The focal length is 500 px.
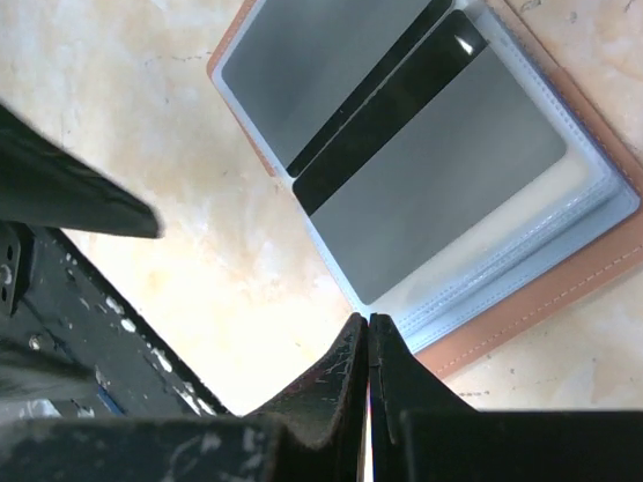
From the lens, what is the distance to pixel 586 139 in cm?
12.7

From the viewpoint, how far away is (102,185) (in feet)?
0.55

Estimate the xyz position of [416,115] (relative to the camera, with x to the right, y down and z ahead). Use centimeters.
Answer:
(2.9, -3.8, 15.0)

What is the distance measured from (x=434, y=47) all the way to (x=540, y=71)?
3.1 cm

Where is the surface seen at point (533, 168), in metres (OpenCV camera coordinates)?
(0.059, -0.020, 0.133)

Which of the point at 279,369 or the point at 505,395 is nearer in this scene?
the point at 505,395

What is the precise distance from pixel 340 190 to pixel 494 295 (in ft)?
0.20

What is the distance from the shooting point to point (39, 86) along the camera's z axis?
31.1cm

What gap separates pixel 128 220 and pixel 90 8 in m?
0.15

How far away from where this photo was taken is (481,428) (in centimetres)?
3.2

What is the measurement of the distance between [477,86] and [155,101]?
16.7 cm

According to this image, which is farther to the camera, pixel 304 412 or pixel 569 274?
pixel 569 274

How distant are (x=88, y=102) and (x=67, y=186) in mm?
139

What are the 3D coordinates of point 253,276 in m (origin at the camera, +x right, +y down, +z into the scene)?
(-0.030, 0.016, 0.231)

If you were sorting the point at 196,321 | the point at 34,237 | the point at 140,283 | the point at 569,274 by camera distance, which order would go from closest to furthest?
the point at 569,274 < the point at 196,321 < the point at 140,283 < the point at 34,237

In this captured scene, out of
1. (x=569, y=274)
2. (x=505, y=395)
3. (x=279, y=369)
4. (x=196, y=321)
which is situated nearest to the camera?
(x=569, y=274)

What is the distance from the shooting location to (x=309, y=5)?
0.575 feet

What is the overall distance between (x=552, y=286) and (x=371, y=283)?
0.194 ft

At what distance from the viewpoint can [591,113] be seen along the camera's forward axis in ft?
0.44

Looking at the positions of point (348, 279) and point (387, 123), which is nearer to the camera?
point (387, 123)

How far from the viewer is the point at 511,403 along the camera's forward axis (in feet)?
0.54

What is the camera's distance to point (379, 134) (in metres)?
0.16

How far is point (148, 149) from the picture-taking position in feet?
0.85
